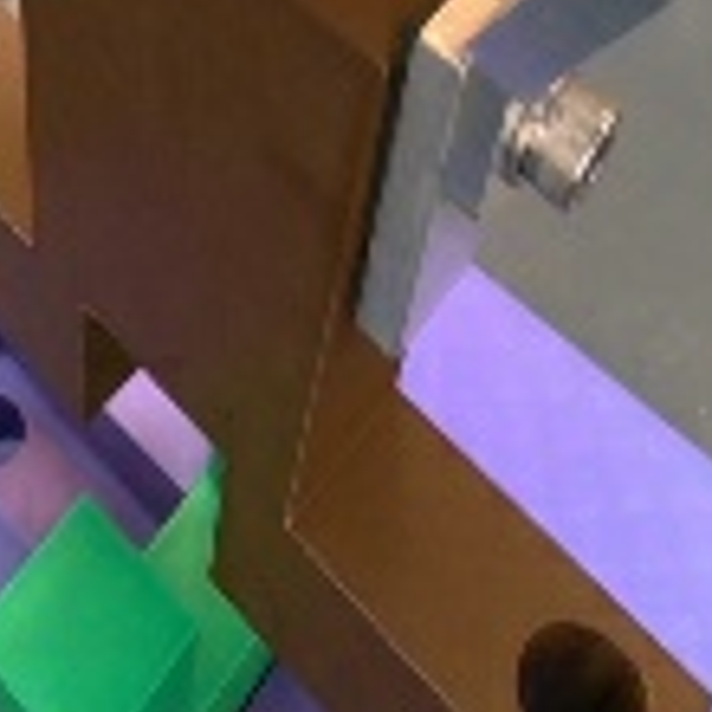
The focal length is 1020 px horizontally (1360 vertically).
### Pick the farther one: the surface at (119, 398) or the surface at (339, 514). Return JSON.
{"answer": "surface at (119, 398)"}

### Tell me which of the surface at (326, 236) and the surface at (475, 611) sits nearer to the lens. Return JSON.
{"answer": "surface at (326, 236)"}

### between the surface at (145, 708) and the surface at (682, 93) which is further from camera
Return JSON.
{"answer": "surface at (682, 93)"}

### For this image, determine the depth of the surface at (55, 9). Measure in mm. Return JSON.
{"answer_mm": 146}

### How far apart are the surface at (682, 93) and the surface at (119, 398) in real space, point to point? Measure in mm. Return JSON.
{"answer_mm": 268}

